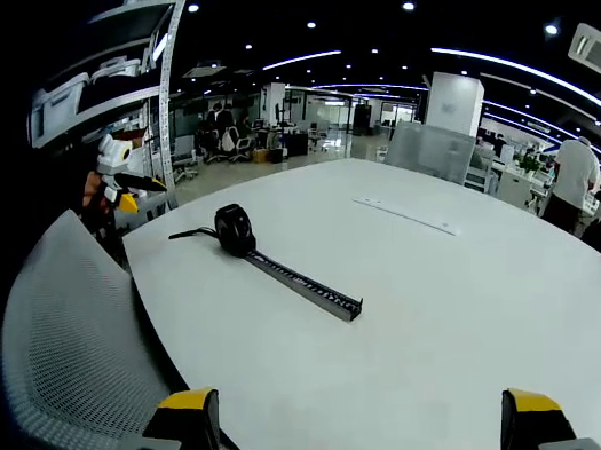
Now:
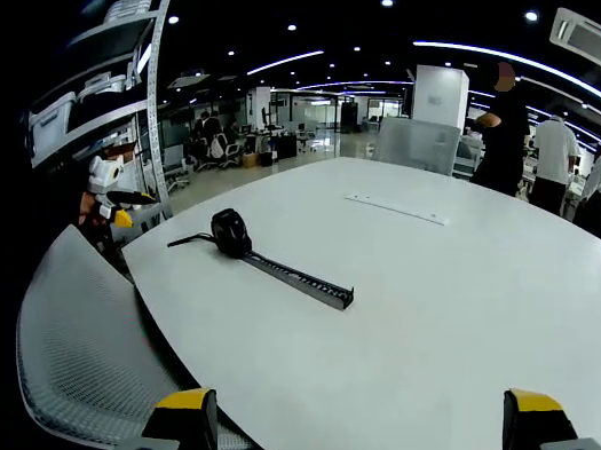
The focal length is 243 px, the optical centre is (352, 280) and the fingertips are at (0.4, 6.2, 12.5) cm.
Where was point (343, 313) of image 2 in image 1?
[350, 325]
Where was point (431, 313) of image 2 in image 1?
[439, 327]
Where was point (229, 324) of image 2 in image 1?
[227, 329]
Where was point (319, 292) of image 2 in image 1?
[325, 301]
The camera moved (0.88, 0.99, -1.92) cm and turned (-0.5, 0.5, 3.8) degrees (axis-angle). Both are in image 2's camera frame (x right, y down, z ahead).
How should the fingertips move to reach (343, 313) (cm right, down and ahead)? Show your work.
In image 1: (350, 325)
Lens distortion: small
Corrected for the turn = (350, 325) rotated by (0.5, -0.5, -3.8) degrees = (351, 323)
Disparity in y = 323 - 313 = 10 px
Pixels from centre = 323 - 280 = 43 px
Depth = (focal length * move down - pixels from centre * move ahead) / disparity = (243 * 0.99 - 43 * (-1.92)) / 10 = (240.57 - (-82.56)) / 10 = 323.13 / 10 = 32.3 cm
Right of the camera = (x - centre x) * depth / focal length = (343 - 352) * 32.3 / 243 = -1.2 cm
Down from the camera = (y - centre y) * depth / focal length = (313 - 280) * 32.3 / 243 = 4.4 cm
Offset = (right, down, depth) - fingertips = (-1.2, 4.4, 32.3) - (0.4, 6.2, 12.5) = (-1.6, -1.8, 19.8) cm
Would closing now pinch that exact spot? no
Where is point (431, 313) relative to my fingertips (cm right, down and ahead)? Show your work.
In image 1: (439, 327)
Lens distortion: small
Corrected for the turn = (439, 327) rotated by (0.5, -0.5, -3.8) degrees = (439, 319)
Disparity in x = 439 - 431 = 8 px, too small to triangulate
Estimated depth ~ 34.0 cm
Right of the camera ~ 11.5 cm
Down from the camera ~ 4.8 cm
Offset = (right, down, depth) - fingertips = (11.5, 4.8, 34.0) - (0.4, 6.2, 12.5) = (11.1, -1.4, 21.5) cm
Would closing now pinch that exact spot? no
